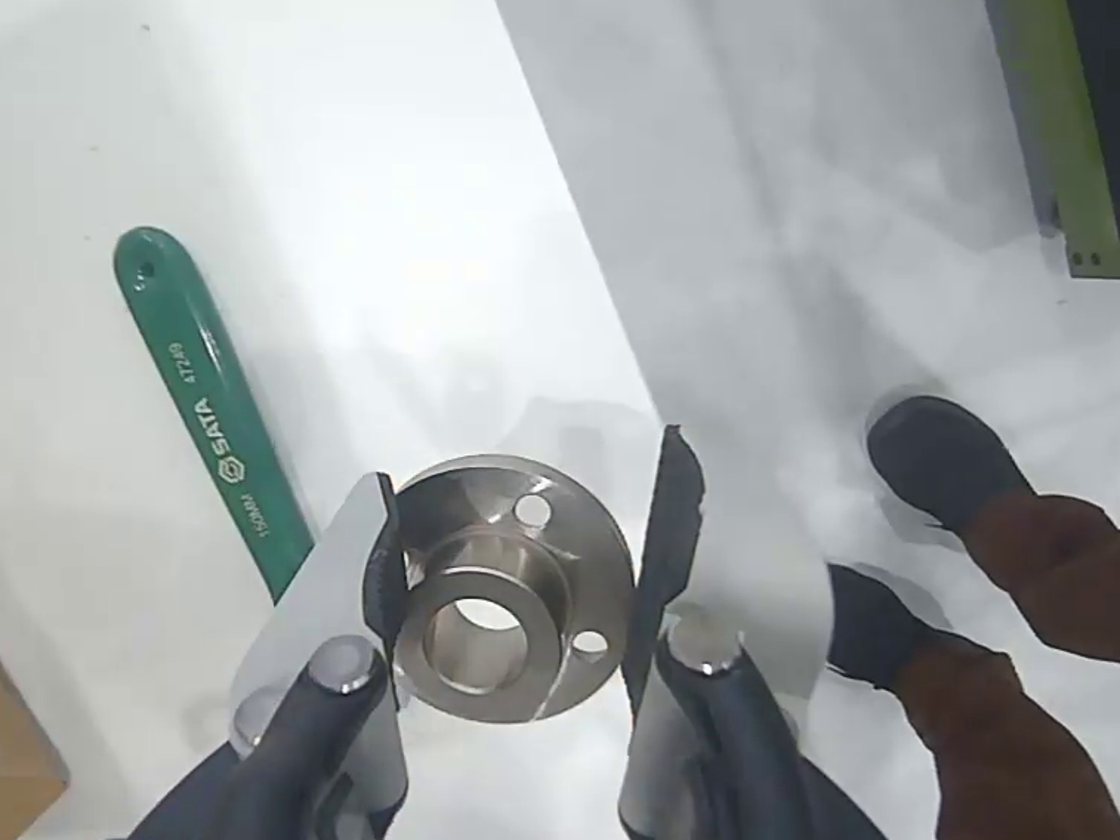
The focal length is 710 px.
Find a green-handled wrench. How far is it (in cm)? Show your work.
Pixel: (203, 389)
Opposite edges: (183, 424), (252, 390)
Size in the image = √((252 − 183)² + (424 − 390)²) = 77 px
Physical size ≈ 2.1 cm
Depth = focal length × physical size ÷ size in the image = 710 × 2.1 ÷ 77 = 19.4 cm
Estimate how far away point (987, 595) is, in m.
0.80
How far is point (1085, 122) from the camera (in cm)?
54.8
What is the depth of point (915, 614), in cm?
81.6
